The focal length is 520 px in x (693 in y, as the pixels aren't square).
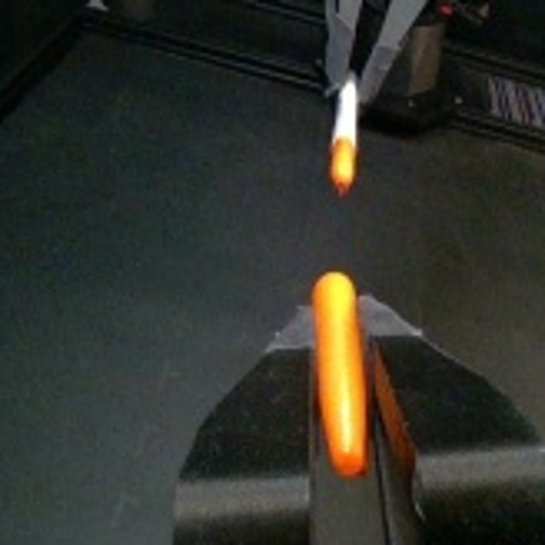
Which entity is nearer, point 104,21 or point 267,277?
point 267,277

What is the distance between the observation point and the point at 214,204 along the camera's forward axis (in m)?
0.543

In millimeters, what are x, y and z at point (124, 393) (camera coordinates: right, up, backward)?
(-110, -68, -405)

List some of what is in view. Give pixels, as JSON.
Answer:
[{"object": "orange cap", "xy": [333, 380]}]

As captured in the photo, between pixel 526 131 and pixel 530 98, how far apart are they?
12.1cm

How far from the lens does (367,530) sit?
1.176ft

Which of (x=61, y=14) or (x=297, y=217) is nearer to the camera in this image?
(x=297, y=217)

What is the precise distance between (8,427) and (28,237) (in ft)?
0.507

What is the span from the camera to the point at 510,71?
0.802m

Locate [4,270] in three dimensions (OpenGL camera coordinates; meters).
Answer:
(-0.226, 0.002, -0.463)

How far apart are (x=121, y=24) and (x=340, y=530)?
23.21 inches

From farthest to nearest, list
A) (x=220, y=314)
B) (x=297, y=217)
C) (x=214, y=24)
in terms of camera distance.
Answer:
(x=214, y=24)
(x=297, y=217)
(x=220, y=314)

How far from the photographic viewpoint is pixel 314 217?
1.792 ft

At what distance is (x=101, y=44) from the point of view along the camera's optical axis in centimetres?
70.8

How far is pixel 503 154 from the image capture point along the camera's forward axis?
66.3 cm

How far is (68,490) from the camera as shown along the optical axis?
359mm

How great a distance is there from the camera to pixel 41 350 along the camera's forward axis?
42.0 cm

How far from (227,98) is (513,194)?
1.212ft
